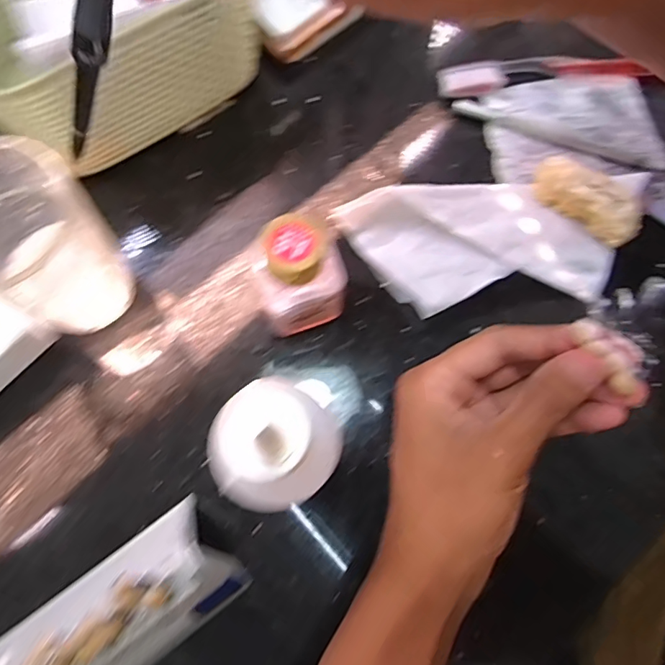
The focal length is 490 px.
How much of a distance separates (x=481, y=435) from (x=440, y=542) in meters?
0.045

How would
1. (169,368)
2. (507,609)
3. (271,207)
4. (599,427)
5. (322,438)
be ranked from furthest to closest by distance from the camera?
1. (507,609)
2. (271,207)
3. (169,368)
4. (599,427)
5. (322,438)

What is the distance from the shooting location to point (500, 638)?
0.473m

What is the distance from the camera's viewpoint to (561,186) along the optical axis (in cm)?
28.0

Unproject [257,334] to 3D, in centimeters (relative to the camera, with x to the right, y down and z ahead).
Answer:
(-4.3, 0.1, 28.1)

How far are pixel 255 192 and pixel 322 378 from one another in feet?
0.415

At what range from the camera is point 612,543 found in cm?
49.0

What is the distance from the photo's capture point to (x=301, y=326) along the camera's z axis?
27.8 centimetres

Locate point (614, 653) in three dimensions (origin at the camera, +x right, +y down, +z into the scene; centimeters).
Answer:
(21.7, 24.7, 37.6)

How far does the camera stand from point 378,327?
0.937ft

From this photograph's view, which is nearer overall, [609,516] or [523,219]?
[523,219]

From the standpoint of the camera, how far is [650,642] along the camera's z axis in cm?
37.0

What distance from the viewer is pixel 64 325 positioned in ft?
0.859

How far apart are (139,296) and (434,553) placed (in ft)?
0.689

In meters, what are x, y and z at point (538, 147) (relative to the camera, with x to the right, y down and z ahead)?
(0.131, -0.118, 0.311)

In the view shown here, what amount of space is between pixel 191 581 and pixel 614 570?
1.513 ft

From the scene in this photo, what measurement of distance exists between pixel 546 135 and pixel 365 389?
0.202 m

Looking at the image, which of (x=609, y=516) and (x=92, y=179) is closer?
(x=92, y=179)

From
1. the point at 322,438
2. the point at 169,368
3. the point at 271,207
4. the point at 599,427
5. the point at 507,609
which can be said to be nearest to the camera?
the point at 322,438

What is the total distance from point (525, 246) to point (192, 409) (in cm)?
21.5

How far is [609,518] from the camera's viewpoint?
50.4cm

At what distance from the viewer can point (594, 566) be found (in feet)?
1.591
